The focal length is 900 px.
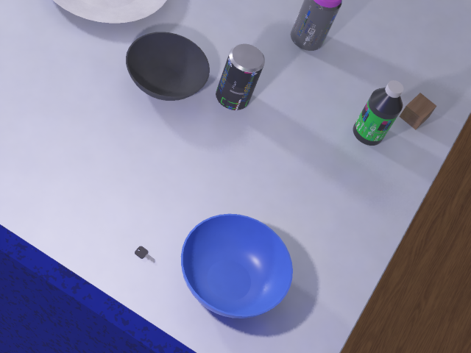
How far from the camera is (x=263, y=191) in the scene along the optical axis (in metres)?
1.599

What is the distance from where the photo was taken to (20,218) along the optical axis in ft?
4.782

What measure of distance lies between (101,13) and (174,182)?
0.391m

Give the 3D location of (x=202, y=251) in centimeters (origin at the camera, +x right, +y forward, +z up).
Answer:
(-5.4, 148.5, -12.5)

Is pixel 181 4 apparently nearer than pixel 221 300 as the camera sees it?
No

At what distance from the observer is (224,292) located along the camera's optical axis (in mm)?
1466

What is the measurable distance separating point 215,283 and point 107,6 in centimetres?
61.8

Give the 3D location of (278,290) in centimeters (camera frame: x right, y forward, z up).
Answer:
(7.0, 145.4, -18.6)

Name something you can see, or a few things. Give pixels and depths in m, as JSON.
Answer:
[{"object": "block", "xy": [417, 111], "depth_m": 1.744}, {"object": "key", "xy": [143, 254], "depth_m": 1.471}]

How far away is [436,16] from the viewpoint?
196.2 centimetres

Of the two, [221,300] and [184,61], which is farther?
[184,61]

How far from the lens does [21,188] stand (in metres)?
1.488

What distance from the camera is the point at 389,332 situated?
2.507 m

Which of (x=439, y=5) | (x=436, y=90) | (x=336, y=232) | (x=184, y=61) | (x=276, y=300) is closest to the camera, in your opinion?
(x=276, y=300)

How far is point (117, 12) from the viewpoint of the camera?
1.740 metres

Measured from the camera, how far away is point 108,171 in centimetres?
154.6

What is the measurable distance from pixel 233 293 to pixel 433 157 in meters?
0.523

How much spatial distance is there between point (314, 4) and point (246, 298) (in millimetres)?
597
